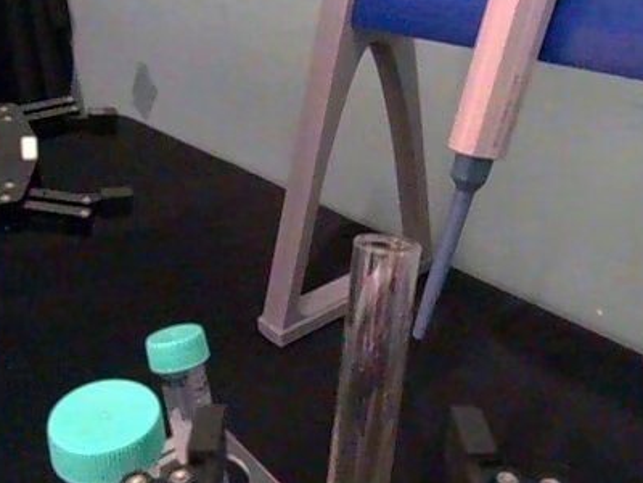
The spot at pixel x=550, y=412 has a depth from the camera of 37.4 centimeters.
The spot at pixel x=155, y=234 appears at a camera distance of 56.4 centimeters.
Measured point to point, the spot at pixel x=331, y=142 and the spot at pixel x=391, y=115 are 7.2 centimeters apart.
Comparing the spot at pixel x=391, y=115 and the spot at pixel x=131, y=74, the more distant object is the spot at pixel x=131, y=74.
